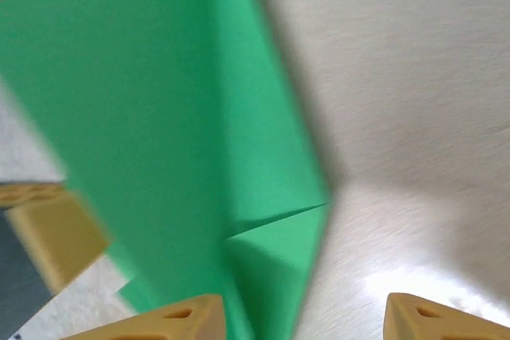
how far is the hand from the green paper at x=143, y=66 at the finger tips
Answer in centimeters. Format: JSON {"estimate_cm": 8.7}
